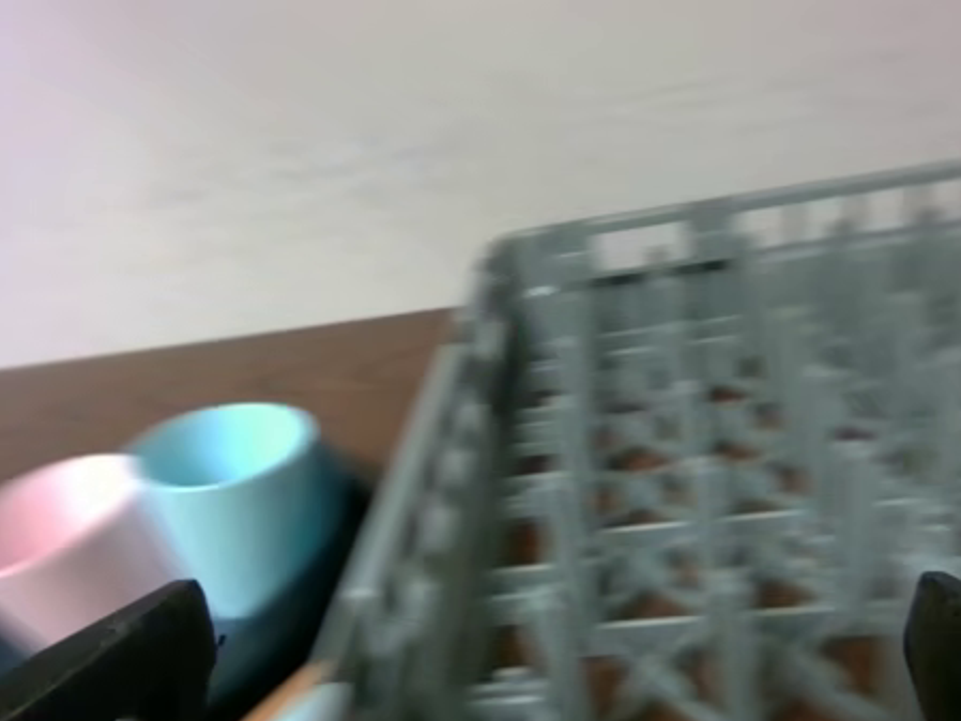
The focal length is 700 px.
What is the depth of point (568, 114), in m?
0.551
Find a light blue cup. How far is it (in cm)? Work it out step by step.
Pixel: (221, 458)
Edge pixels: (203, 409), (290, 584)
Apparent size = √((290 - 203)² + (584 - 409)²) = 195 px
Actual size ≈ 9.5 cm
Depth = focal length × actual size / apparent size = 700 × 9.5 / 195 = 34.1 cm
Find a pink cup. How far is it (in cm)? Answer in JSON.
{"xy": [50, 557], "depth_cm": 26.9}
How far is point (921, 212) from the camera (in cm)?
44.7
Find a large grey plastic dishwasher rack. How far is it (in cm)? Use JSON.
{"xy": [797, 394], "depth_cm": 38.4}
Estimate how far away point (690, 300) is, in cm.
48.0
